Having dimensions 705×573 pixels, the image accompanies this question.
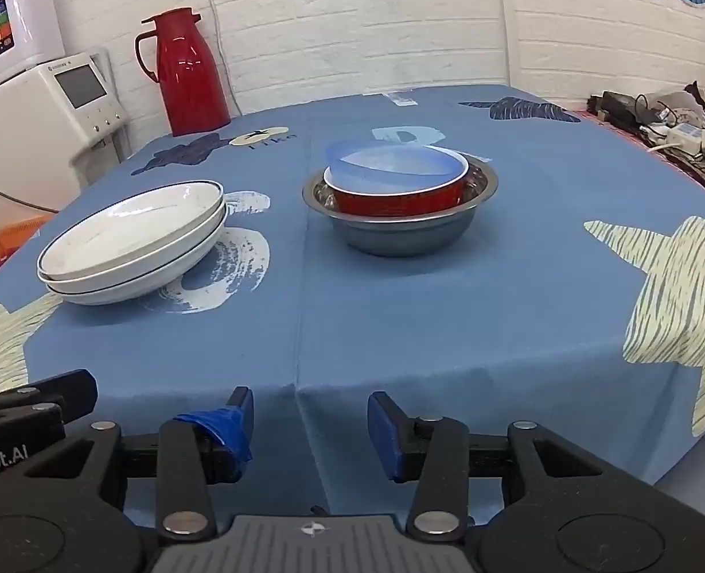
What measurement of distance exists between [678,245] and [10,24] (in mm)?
1152

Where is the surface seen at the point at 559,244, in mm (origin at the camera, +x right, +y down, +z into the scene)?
(155, -32, 292)

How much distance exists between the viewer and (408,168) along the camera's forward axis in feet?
1.04

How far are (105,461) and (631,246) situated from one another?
342 mm

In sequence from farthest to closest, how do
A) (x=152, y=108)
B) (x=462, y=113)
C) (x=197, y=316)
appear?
(x=152, y=108) > (x=462, y=113) > (x=197, y=316)

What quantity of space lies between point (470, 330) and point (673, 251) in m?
0.20

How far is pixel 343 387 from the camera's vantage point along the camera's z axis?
210 mm

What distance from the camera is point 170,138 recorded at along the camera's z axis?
86.1cm

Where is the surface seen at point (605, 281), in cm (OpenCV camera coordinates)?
(17.0, -0.4, 24.9)

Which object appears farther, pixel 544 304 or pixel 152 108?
pixel 152 108

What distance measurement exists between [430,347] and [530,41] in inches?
38.76

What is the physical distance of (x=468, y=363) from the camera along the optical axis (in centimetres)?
21.0

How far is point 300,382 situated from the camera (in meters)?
0.21

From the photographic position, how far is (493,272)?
0.27 metres

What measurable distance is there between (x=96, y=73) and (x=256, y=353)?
969 millimetres

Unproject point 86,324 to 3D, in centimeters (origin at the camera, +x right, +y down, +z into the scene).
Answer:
(-20.6, 2.9, 28.4)

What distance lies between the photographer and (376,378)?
0.21 metres

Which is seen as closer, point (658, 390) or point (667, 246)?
point (658, 390)

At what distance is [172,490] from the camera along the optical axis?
6.2 centimetres

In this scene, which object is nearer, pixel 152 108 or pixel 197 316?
pixel 197 316

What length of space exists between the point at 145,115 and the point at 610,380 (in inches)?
42.65

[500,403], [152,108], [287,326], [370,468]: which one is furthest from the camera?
[152,108]

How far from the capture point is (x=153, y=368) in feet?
0.77
